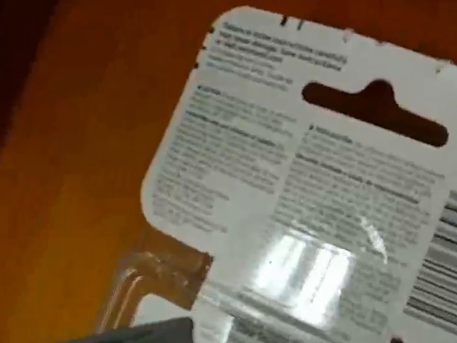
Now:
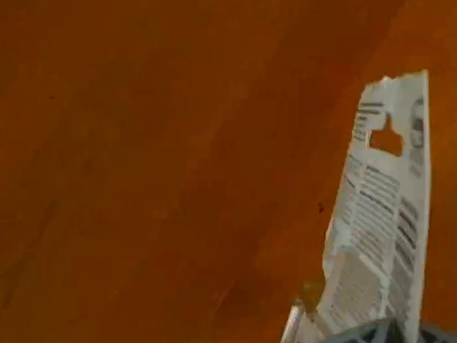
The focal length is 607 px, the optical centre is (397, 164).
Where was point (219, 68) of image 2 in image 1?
out of view
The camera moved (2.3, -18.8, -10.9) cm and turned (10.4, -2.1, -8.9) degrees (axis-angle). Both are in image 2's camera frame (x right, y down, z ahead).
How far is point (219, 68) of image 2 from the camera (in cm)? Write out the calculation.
Same point in image 1: out of view, so can't triangulate
Depth by eye ≈ 28.1 cm
